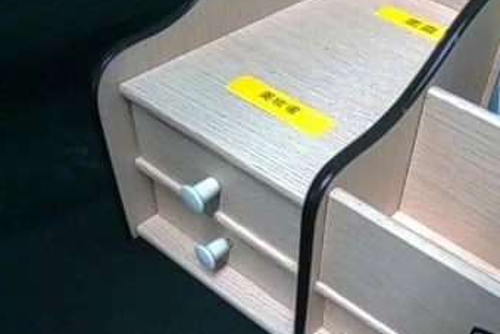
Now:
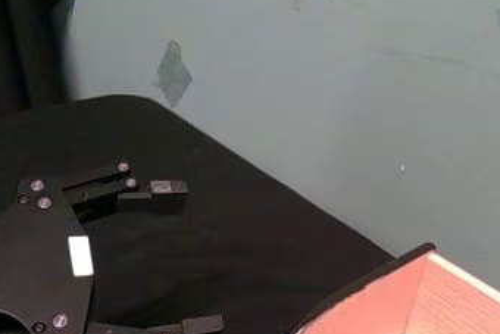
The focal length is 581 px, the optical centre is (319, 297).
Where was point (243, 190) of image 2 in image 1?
out of view
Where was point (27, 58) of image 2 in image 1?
out of view
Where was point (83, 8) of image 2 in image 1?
out of view
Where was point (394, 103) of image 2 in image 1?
out of view
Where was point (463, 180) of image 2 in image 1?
out of view
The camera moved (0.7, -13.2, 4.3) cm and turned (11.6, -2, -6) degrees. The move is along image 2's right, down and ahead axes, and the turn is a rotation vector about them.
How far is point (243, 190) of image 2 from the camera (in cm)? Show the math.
Same point in image 1: out of view, so can't triangulate
Estimated depth ~ 57.5 cm
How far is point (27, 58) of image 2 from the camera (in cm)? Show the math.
Same point in image 1: out of view, so can't triangulate
Estimated depth ~ 77.2 cm
